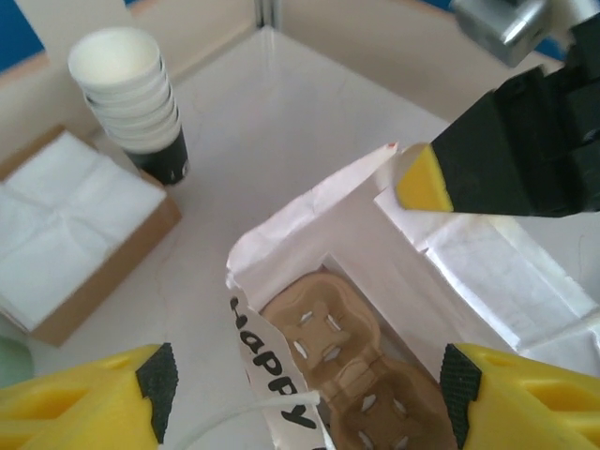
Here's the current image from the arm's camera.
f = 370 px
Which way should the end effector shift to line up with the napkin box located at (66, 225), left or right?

Easy: left.

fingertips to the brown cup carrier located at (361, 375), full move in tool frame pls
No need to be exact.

Move the gripper 0.05 metres right, 0.21 metres down and 0.18 metres forward.

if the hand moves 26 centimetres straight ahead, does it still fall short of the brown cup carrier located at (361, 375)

no

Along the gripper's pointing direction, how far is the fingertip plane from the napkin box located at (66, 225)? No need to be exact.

0.32 metres ahead.

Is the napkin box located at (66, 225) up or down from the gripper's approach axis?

In the gripper frame, pointing straight at the napkin box located at (66, 225) requires the gripper to move down.

